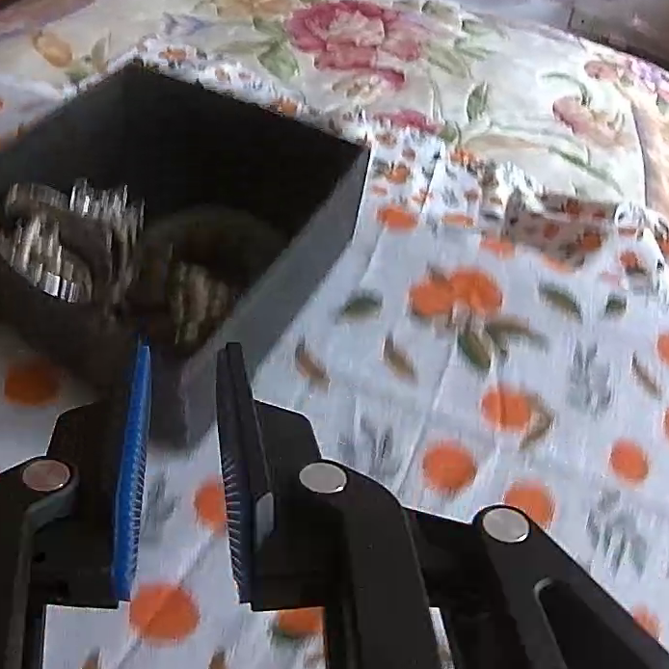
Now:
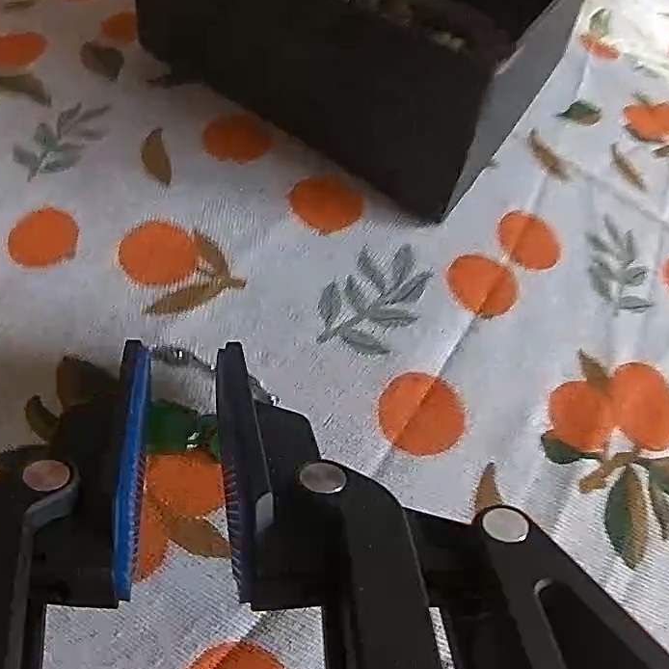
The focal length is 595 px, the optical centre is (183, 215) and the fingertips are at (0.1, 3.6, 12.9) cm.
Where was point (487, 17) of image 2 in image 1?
[265, 228]
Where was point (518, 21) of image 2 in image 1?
[281, 240]
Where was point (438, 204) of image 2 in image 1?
[181, 443]
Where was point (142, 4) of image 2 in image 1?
out of view
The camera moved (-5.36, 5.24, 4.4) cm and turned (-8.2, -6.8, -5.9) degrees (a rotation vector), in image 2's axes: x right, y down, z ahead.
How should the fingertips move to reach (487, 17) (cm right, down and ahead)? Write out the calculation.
Same point in image 1: (265, 228)
Lens distortion: too large to triangulate
Depth ~ 21.3 cm
Right of the camera ~ 12.5 cm
Down from the camera ~ -8.2 cm
From the fingertips = (right, down, depth) - fingertips = (12.5, -8.2, 21.3) - (0.1, 3.6, 12.9) = (12.4, -11.8, 8.4) cm
Is that point where the fingertips would close? no
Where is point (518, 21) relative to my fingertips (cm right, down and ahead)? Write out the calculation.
Same point in image 1: (281, 240)
Lens distortion: too large to triangulate
Depth ~ 20.3 cm
Right of the camera ~ 13.5 cm
Down from the camera ~ -7.8 cm
From the fingertips = (right, down, depth) - fingertips = (13.5, -7.8, 20.3) - (0.1, 3.6, 12.9) = (13.4, -11.4, 7.4) cm
Is that point where the fingertips would close? no
